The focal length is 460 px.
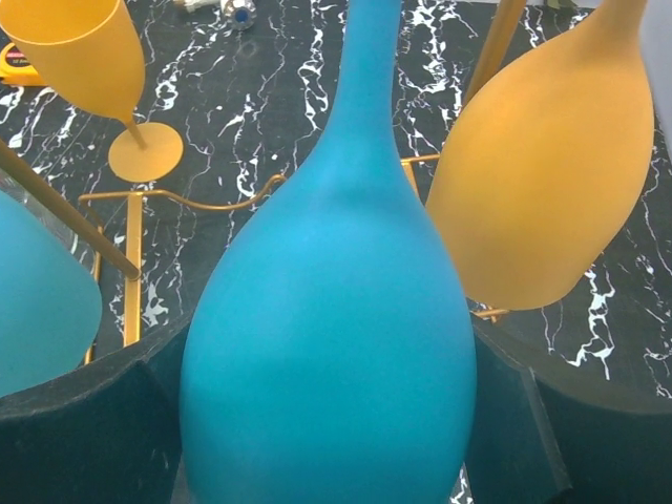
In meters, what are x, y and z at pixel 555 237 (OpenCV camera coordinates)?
(0.084, -0.005, 0.174)

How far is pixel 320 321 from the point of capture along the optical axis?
3.09 inches

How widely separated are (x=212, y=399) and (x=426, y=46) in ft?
1.77

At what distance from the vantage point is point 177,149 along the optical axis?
0.46 metres

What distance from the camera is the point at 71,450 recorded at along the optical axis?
64 mm

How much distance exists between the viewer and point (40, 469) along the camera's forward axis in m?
0.06

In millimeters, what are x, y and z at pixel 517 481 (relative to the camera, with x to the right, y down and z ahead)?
(32, 40, 79)

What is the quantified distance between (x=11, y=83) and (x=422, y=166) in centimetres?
45.9

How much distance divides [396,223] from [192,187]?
39.5 cm

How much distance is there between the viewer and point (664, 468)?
0.05 meters

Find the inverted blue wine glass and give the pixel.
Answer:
(334, 294)

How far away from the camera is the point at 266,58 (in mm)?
522

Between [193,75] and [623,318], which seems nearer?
[623,318]

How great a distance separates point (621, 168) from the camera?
15.7 cm

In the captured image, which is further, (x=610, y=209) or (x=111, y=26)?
(x=111, y=26)

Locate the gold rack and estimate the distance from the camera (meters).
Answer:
(131, 274), 0.343 meters

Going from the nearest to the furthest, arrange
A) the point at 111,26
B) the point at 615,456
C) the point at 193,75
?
the point at 615,456
the point at 111,26
the point at 193,75

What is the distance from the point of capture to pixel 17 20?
0.32 m
